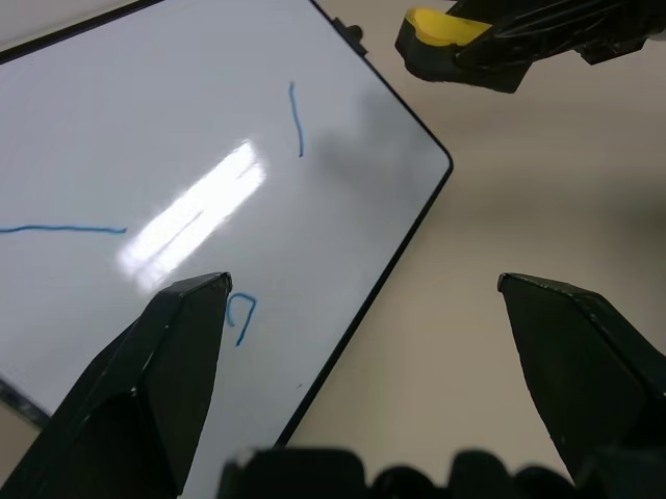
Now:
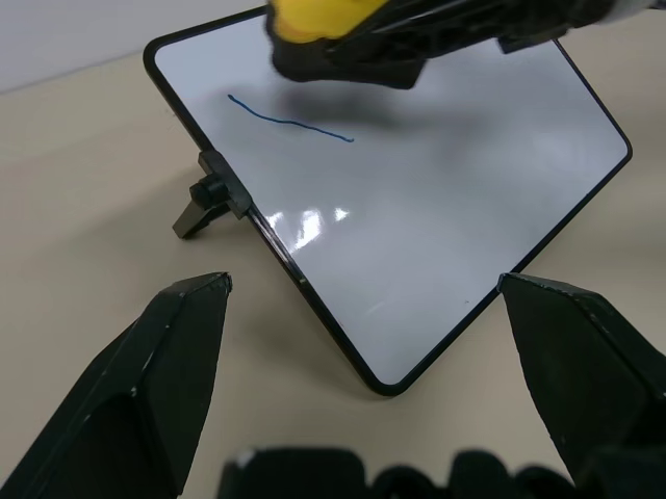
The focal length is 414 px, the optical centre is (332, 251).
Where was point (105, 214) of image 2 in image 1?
out of view
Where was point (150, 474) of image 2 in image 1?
on the gripper
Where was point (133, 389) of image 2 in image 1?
on the gripper
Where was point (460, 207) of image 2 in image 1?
[258, 274]
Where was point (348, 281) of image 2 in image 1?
hidden
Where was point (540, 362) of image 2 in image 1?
on the gripper
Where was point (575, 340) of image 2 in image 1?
on the gripper
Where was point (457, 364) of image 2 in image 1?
hidden
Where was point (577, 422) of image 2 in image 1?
on the gripper
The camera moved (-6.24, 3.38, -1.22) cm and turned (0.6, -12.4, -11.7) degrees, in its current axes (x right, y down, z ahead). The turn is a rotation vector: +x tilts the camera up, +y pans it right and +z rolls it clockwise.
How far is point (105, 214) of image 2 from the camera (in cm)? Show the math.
Same point in image 1: out of view, so can't triangulate
Depth ≈ 27.1 cm
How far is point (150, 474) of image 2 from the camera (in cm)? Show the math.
Same point in image 1: it moves with the camera, so can't triangulate
Depth ≈ 6.5 cm
